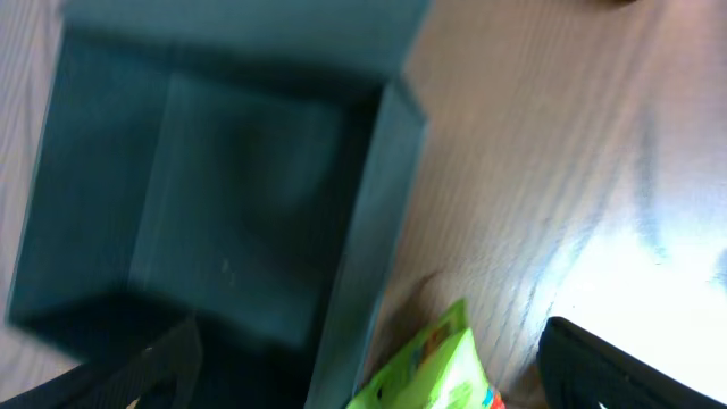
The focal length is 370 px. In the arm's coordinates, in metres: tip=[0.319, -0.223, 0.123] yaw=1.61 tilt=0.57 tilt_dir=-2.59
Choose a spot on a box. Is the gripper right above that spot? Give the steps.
Box: pixel (233, 134)
Spot straight below the gripper: (429, 271)
Error right in the picture ~ -0.139 m
Error up in the picture ~ 0.089 m
Picture right, in the arm's axes = (cos(yaw), sin(yaw)) = (cos(1.61), sin(1.61)) = (-0.039, 0.999)
Picture up, in the arm's axes = (-sin(yaw), cos(yaw)) = (-0.999, -0.039)
Move = error right * picture right + error up * picture up = -0.139 * (-0.039, 0.999) + 0.089 * (-0.999, -0.039) = (-0.083, -0.142) m
New position = tip + move = (0.319, -0.223) + (-0.083, -0.142) = (0.236, -0.365) m
Distance to move = sqrt((-0.083)**2 + (-0.142)**2) = 0.164 m
Lined up (within 0.02 m)? 0.164 >= 0.02, so no
